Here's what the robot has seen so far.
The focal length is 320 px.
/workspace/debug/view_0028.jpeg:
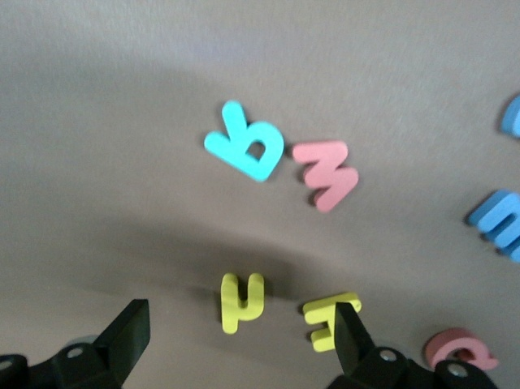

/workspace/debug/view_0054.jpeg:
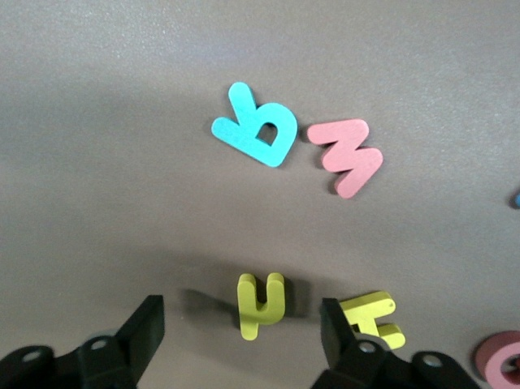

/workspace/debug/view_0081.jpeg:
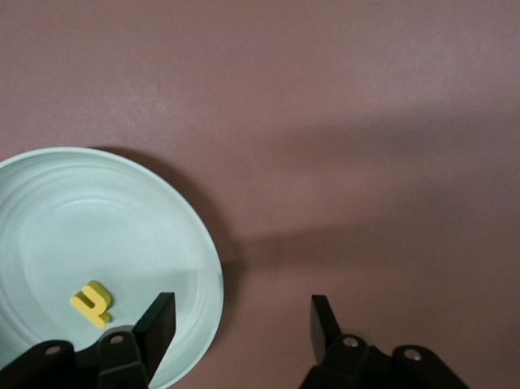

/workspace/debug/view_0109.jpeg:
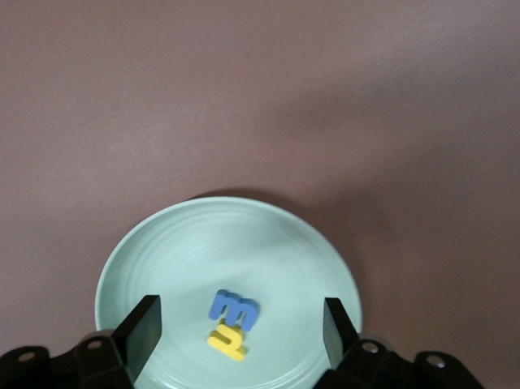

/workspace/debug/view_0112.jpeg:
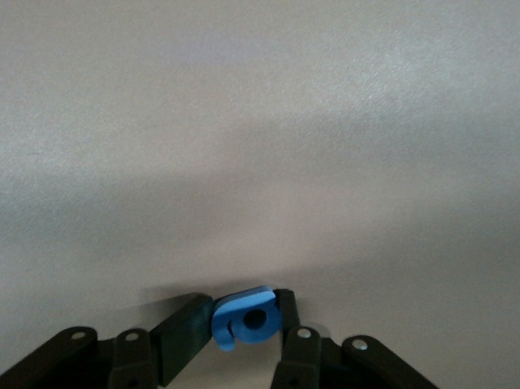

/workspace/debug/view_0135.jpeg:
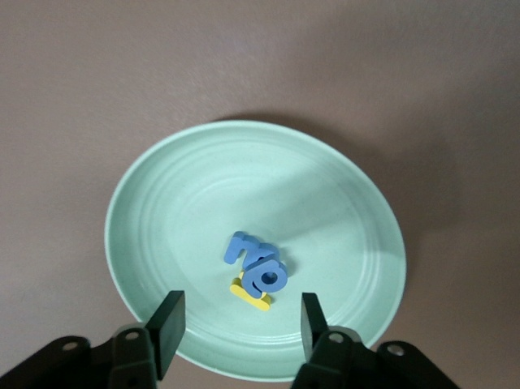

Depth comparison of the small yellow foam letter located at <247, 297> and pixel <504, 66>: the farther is the small yellow foam letter located at <247, 297>.
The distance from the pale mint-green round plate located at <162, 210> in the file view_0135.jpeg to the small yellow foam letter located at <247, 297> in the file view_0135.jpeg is 8.9 cm.
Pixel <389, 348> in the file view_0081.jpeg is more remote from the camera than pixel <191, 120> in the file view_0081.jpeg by 4.0 cm.
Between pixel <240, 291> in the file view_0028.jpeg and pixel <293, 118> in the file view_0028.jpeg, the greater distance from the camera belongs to pixel <240, 291> in the file view_0028.jpeg.
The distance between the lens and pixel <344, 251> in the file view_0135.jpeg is 21.5 cm.
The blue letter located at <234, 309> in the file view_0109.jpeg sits 24.9 cm from the camera.
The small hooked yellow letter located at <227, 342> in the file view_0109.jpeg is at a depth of 25.5 cm.
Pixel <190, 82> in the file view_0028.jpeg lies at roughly 14.4 cm from the camera.
